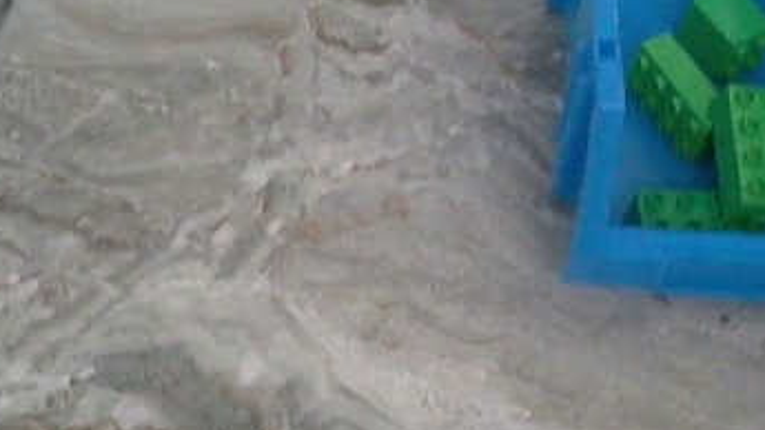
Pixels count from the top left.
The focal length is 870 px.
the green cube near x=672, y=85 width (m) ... 0.03
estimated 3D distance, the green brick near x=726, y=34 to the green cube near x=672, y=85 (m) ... 0.05
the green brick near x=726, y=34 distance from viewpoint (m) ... 0.47
